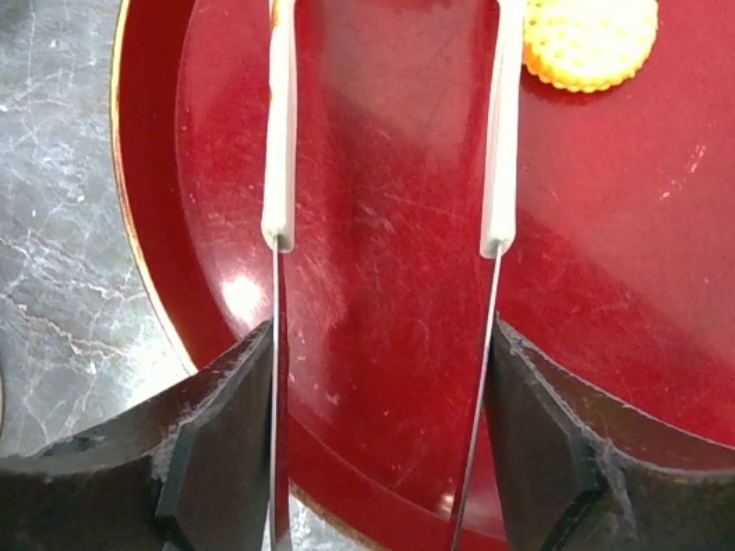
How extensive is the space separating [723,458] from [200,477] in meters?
0.07

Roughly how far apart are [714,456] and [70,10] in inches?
8.86

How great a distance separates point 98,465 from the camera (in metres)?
0.06

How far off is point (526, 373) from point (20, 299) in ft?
0.55

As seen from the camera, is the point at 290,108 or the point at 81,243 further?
the point at 81,243

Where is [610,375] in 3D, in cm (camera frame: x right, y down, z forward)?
(7.6, 3.1, 18.7)

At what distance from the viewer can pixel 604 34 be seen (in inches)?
7.18

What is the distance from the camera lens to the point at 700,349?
0.19 metres

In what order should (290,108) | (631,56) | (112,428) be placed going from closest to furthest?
(112,428), (290,108), (631,56)

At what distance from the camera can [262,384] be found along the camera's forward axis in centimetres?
12.0

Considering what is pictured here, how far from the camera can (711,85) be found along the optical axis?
0.635ft

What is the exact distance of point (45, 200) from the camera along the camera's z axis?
0.654ft

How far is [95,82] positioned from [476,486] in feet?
0.59

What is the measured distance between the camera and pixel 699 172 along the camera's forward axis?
191 millimetres

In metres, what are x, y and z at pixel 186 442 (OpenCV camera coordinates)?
(-0.023, 0.021, 0.078)

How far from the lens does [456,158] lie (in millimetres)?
194

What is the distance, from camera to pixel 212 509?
0.09 meters

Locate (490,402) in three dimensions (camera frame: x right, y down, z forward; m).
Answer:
(0.028, 0.029, 0.138)

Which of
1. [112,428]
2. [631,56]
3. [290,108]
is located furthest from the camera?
[631,56]

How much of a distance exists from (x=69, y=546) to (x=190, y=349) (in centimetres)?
11.4

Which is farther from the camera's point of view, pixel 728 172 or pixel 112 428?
pixel 728 172

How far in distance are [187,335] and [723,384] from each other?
0.536 feet
